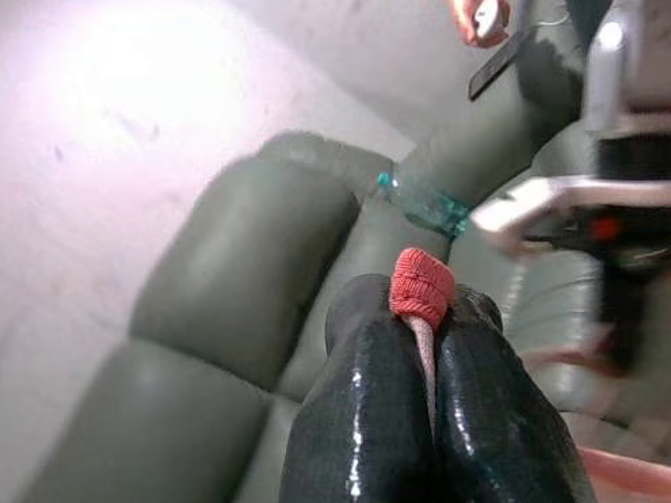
camera to the spot at (616,212) distance pls
In cm, please. A rough figure will do. Answer: 31 centimetres
From the camera, how far is the spot at (452,343) (cm)? A rough figure will do. Answer: 7 centimetres
Now find how far the spot at (616,212) is from the spot at (384,380). In cm, please. A rough figure will do. Answer: 30 centimetres
Which is farther away in this picture, the spot at (533,396) or the spot at (639,121)? Answer: The spot at (639,121)
Depth check: is the spot at (384,380) in front of the spot at (517,217) from the camera's point of view? Return a boolean. Answer: True
Let me check the distance from the spot at (452,343) to the spot at (517,217). In cm, please. A rough figure will do. Answer: 26 centimetres
is the camera less than 4.5 centimetres away from the spot at (454,460)
Return a boolean. Answer: False
